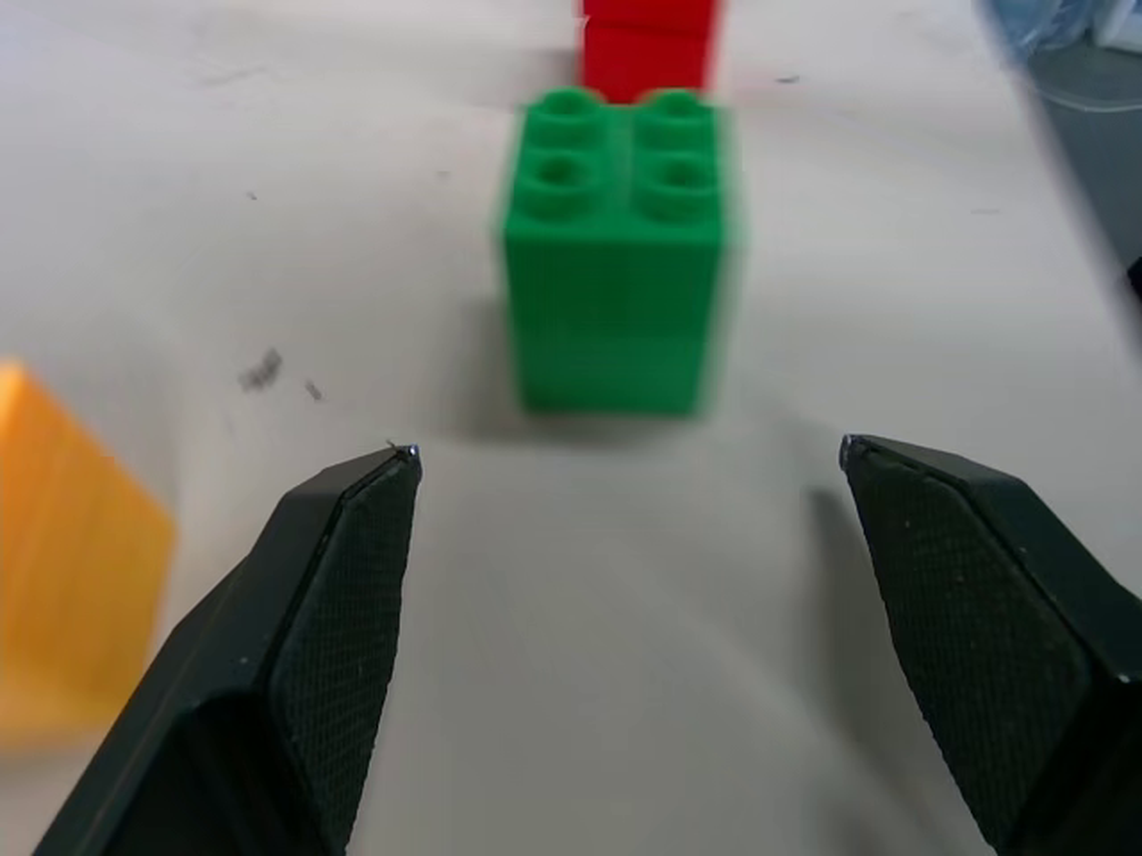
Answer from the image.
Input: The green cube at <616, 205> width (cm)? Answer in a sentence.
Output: The true width of the green cube at <616, 205> is 2.8 cm.
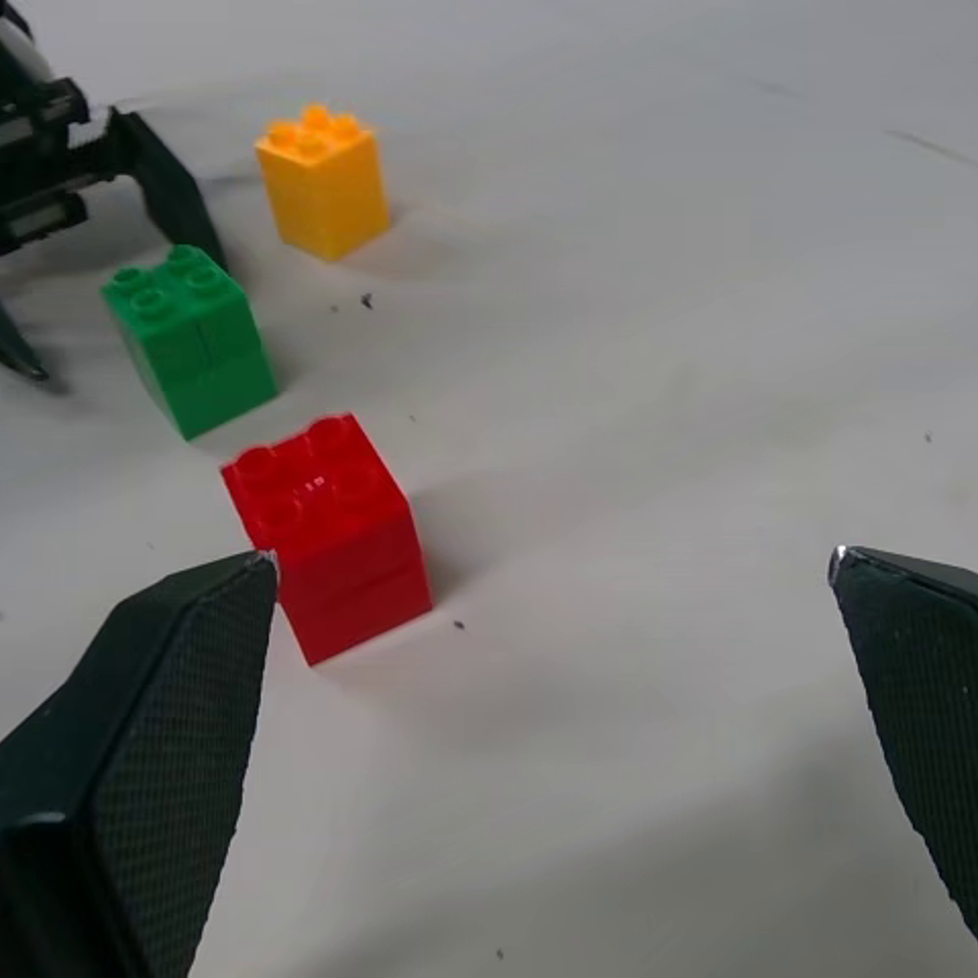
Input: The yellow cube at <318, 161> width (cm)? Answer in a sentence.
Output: The true width of the yellow cube at <318, 161> is 4.0 cm.
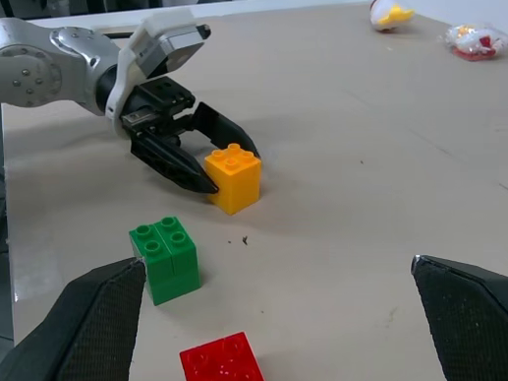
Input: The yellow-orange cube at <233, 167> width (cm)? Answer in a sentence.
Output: The true width of the yellow-orange cube at <233, 167> is 3.6 cm.
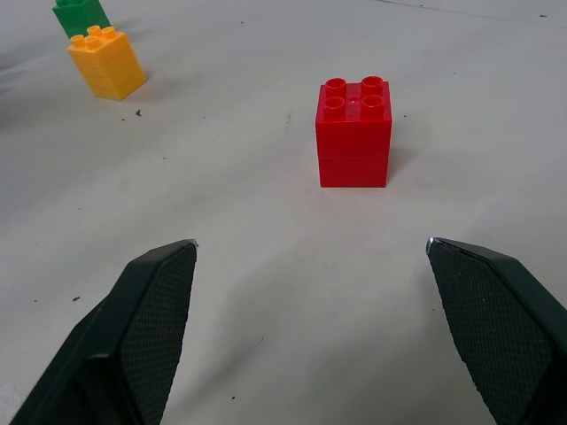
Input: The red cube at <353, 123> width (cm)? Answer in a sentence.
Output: The true width of the red cube at <353, 123> is 2.9 cm.
